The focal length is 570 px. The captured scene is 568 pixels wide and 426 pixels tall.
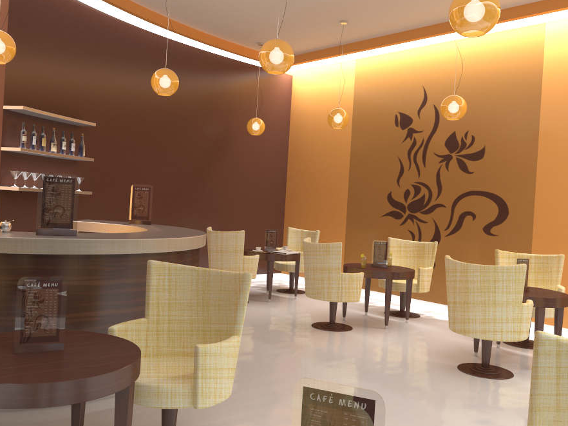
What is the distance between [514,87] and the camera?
24.8ft

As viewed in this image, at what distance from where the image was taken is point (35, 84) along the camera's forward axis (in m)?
6.51

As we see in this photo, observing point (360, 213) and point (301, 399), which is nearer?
point (301, 399)

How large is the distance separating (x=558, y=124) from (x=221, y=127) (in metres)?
5.05

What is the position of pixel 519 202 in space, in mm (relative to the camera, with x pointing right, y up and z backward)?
(3037, 142, -7451)

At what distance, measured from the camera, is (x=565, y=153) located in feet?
23.1

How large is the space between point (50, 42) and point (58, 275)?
414 cm

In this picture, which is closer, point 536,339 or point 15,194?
point 536,339

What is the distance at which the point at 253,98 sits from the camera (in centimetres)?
1002

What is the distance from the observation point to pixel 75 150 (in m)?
7.21

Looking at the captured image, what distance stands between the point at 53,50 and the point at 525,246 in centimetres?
633

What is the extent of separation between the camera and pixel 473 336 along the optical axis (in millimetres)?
4947

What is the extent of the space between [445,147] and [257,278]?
13.6ft

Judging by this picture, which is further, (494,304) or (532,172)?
(532,172)

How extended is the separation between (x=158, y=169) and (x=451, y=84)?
4.46 meters

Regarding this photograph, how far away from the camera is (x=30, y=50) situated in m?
6.40

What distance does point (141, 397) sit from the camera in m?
2.85

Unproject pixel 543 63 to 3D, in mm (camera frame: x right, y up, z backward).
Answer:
(3272, 1888, -7281)

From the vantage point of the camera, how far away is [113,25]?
25.2 ft

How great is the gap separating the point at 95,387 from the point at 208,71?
7.65 m

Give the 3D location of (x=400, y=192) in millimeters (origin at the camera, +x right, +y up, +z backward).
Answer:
(1782, 317, -8808)

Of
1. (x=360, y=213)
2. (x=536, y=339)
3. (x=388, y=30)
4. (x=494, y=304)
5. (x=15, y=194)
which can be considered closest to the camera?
(x=536, y=339)

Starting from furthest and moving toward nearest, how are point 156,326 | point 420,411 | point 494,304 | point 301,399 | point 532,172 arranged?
point 532,172 → point 494,304 → point 420,411 → point 156,326 → point 301,399
